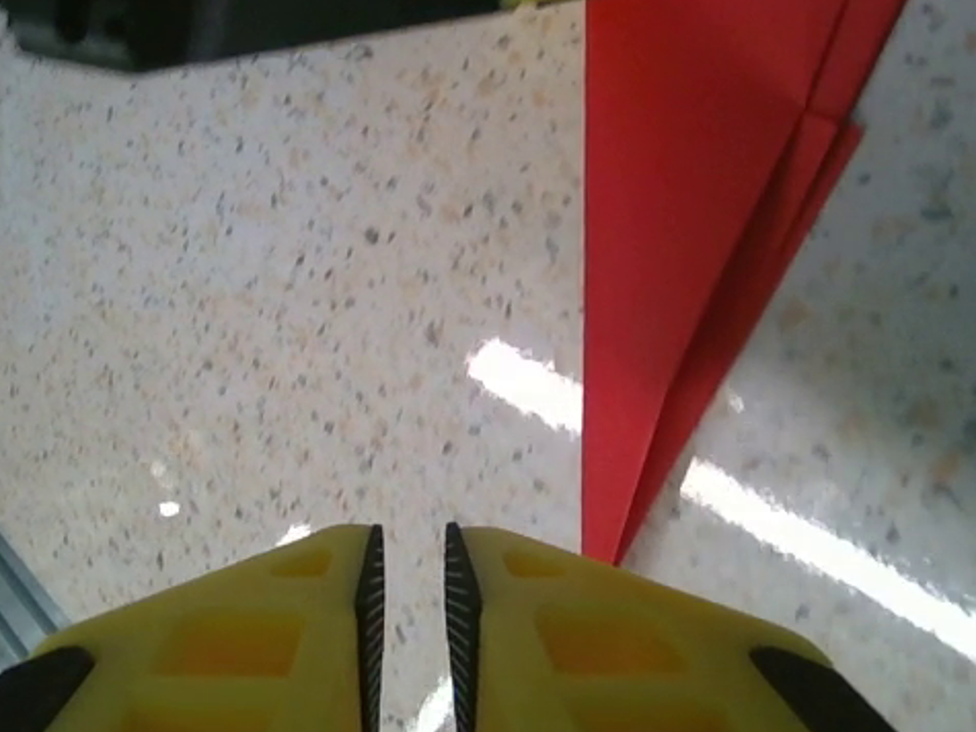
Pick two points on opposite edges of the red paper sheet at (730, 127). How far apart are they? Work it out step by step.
True size ≈ 4.1 cm
Opposite edges: (587, 65), (837, 174)
Apparent size = √((837 − 587)² + (174 − 65)²) = 273 px
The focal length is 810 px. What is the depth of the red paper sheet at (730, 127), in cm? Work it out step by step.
Depth = focal length × true size ÷ apparent size = 810 × 4.1 ÷ 273 = 12.2 cm
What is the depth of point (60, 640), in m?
0.07
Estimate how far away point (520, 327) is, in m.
0.14
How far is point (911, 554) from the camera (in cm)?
10.7
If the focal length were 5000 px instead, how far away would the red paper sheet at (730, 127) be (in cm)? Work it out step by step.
Depth = focal length × true size ÷ apparent size = 5000 × 4.1 ÷ 273 = 75.1 cm
